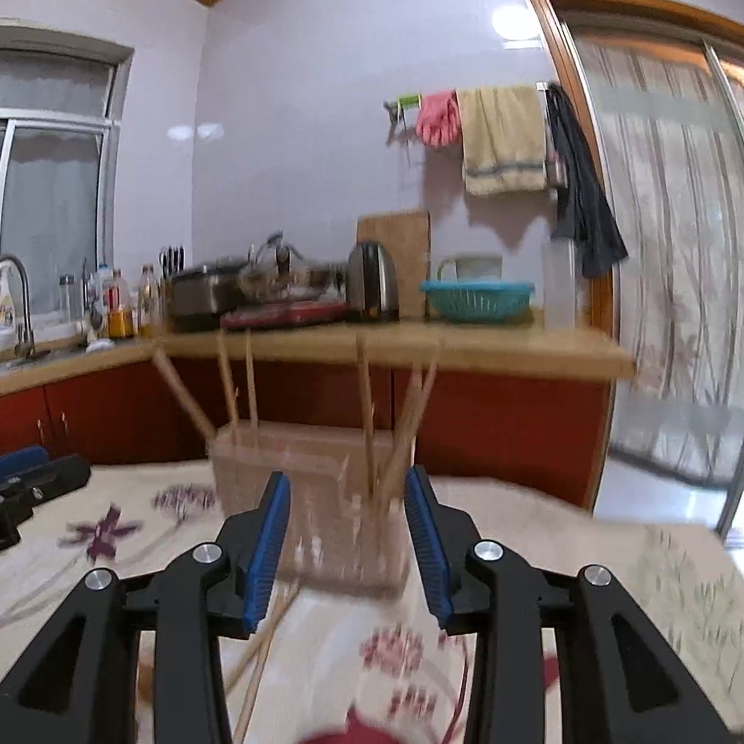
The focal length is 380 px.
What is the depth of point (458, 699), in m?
0.19
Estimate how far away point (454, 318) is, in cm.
91.0
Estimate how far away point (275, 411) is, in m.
0.82
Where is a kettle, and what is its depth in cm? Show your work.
Position in the image: (371, 272)
Edge pixels: (346, 282), (396, 279)
Apparent size = sqrt((396 - 346)**2 + (282 - 279)**2) = 50 px
Actual size ~ 13.5 cm
Depth = focal length * actual size / apparent size = 380 * 13.5 / 50 = 102.6 cm
